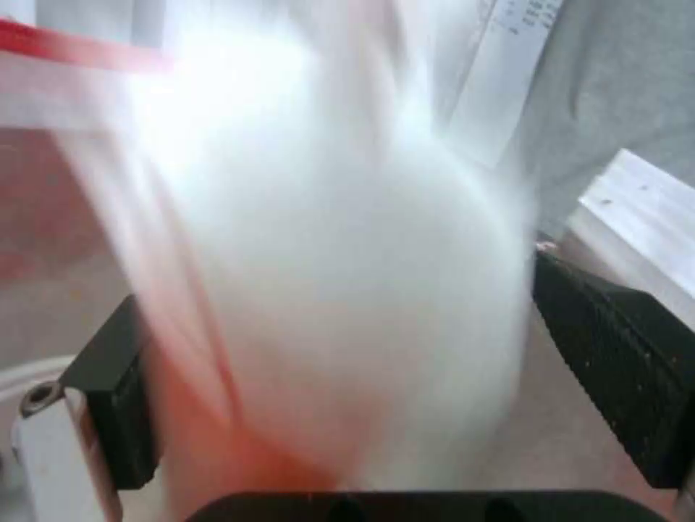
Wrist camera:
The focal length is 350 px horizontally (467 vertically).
Looking through the camera, point (x=672, y=69) is about 48.8 cm away.
The actual distance between point (x=530, y=106) and point (x=616, y=101) is close to 13.5 cm.
In camera coordinates, point (x=602, y=43) has a depth of 53.4 cm.
In this image, the depth of point (x=560, y=192) is roughly 58.2 cm.
As far as I can tell, point (x=616, y=101) is 52.7 cm from the camera.
In the real scene, point (x=614, y=98) and point (x=602, y=43) are separated by 6.7 cm, point to point.
